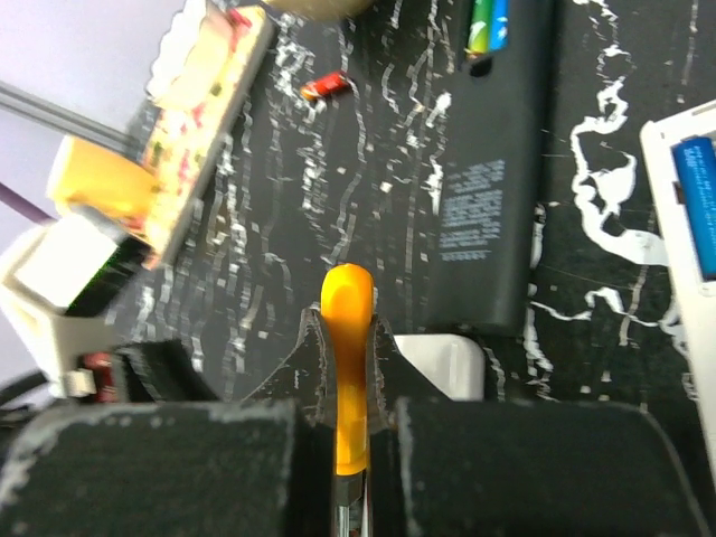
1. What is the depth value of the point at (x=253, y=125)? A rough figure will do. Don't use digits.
forty-one centimetres
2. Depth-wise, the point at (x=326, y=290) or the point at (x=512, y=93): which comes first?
the point at (x=326, y=290)
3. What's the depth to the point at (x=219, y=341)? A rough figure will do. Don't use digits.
thirty-five centimetres
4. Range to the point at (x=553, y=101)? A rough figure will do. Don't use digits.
nineteen centimetres
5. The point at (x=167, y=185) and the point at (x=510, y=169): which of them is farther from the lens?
the point at (x=167, y=185)
